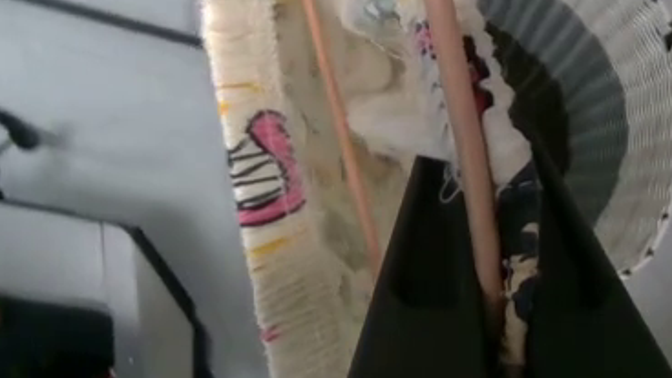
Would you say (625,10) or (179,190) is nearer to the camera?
(625,10)

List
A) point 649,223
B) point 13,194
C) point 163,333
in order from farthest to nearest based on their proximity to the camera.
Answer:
point 13,194 → point 163,333 → point 649,223

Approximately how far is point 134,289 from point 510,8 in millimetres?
671

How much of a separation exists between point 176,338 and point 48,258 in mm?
173

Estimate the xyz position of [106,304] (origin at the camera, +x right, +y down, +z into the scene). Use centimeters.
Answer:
(-25.9, 13.1, 73.7)

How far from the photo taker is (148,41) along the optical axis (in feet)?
3.454

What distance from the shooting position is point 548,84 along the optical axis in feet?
3.135

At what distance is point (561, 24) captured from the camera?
0.844 metres

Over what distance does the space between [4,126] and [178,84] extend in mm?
266

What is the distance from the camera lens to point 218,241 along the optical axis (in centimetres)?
101.6

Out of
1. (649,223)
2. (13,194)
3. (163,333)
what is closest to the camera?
(649,223)

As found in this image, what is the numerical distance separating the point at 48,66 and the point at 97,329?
1.644ft

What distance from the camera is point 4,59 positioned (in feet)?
3.352

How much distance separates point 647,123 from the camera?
734 millimetres

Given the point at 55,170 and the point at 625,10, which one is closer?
the point at 625,10

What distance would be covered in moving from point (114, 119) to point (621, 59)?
0.804 metres

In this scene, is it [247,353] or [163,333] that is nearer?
[163,333]

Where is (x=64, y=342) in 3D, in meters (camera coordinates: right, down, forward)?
(-0.306, 0.174, 0.744)

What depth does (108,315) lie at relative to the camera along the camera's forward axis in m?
0.739

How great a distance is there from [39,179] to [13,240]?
28.0 centimetres

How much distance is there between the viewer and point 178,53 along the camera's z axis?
105.7cm

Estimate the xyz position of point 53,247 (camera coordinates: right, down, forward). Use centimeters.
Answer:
(-32.4, 6.6, 74.8)

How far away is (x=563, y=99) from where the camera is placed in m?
0.937
